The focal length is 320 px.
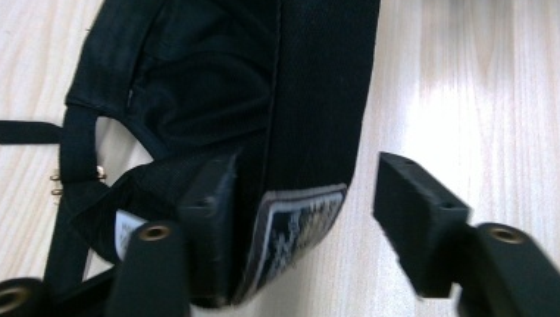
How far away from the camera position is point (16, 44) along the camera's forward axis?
0.22 metres

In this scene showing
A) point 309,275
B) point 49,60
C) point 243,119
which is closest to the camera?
point 309,275

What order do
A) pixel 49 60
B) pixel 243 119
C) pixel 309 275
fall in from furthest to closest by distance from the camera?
pixel 49 60, pixel 243 119, pixel 309 275

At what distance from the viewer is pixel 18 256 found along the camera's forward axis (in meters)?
0.17

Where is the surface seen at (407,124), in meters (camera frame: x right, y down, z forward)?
(0.075, -0.020, 0.186)

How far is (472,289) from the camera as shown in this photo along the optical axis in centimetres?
6.5

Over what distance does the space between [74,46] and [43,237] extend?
0.419 ft

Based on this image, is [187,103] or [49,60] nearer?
[187,103]

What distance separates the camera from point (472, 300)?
0.07 meters

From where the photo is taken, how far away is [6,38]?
22.2 cm

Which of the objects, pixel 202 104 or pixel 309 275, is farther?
pixel 202 104

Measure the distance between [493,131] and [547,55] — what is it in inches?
2.64

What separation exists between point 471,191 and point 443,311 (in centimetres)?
6.4

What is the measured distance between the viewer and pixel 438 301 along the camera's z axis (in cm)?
15.6

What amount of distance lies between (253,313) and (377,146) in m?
0.11

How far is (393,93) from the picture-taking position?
193 mm

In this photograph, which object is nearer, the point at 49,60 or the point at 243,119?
the point at 243,119

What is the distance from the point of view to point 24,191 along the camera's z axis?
185mm

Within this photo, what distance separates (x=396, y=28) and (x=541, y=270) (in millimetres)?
187

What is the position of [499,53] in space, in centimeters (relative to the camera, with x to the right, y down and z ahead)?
(13.7, -6.6, 19.8)

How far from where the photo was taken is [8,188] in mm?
186

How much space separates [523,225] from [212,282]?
0.559 feet

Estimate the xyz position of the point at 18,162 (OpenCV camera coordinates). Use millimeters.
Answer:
(-157, 2, 191)
